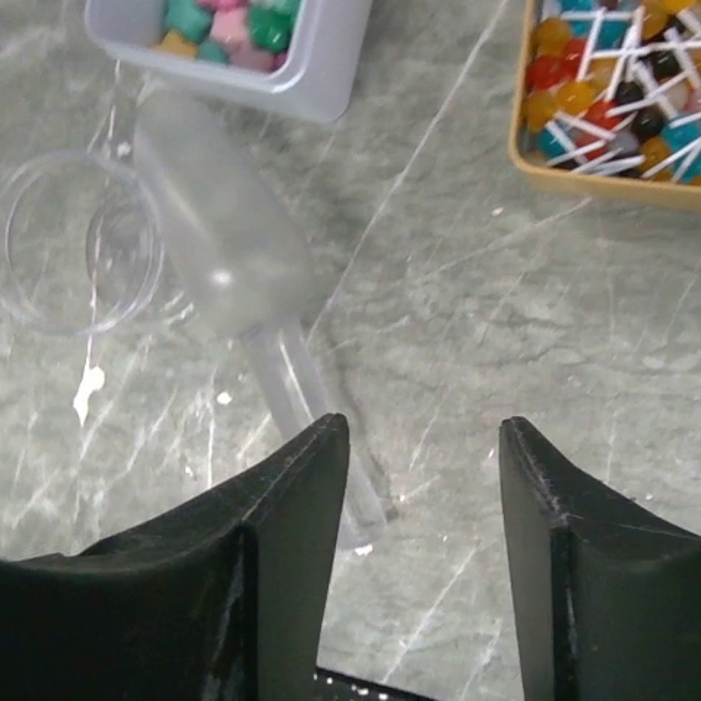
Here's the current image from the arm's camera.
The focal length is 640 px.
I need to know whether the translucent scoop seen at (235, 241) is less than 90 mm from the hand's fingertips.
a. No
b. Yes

a

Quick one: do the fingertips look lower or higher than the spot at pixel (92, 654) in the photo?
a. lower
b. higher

b

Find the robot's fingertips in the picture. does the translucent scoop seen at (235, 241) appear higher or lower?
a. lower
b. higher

b

